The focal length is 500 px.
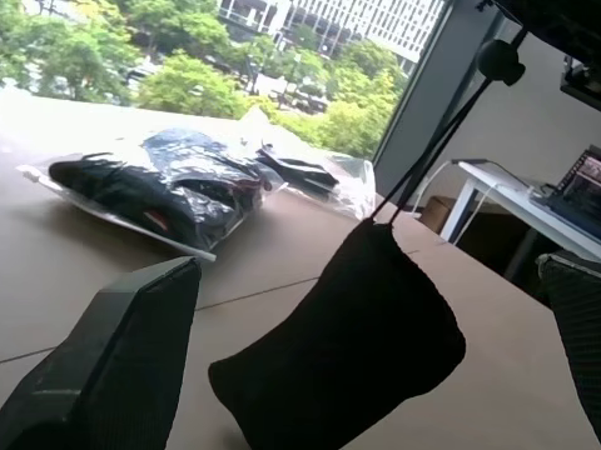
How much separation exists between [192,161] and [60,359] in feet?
1.385

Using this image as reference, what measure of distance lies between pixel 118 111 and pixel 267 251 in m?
0.309

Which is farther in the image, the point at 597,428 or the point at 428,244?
the point at 428,244

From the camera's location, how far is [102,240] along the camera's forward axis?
38.2cm

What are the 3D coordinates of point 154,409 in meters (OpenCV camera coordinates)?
(-0.022, 0.028, 0.075)

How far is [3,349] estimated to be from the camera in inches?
10.26

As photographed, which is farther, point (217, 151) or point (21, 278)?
point (217, 151)

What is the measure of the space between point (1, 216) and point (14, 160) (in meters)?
0.092

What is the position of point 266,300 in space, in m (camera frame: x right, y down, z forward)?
(-0.027, 0.061, 0.400)

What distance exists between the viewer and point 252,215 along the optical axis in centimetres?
53.1

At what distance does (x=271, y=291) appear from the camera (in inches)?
16.30

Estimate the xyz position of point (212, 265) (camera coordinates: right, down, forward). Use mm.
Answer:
(-73, 34, 415)

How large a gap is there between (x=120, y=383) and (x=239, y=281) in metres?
0.347

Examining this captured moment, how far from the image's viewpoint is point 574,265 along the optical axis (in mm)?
89

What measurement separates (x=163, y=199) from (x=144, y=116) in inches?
12.69

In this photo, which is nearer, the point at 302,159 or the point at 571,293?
the point at 571,293

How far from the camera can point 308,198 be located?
2.106 feet

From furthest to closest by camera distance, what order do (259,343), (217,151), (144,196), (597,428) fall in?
(217,151), (144,196), (259,343), (597,428)

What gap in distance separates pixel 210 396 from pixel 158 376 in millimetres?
217

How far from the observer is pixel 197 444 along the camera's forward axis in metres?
0.250

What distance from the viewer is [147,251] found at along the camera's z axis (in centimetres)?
39.3

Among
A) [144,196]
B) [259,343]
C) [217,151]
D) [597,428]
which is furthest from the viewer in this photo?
[217,151]

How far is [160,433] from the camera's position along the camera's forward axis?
0.079m
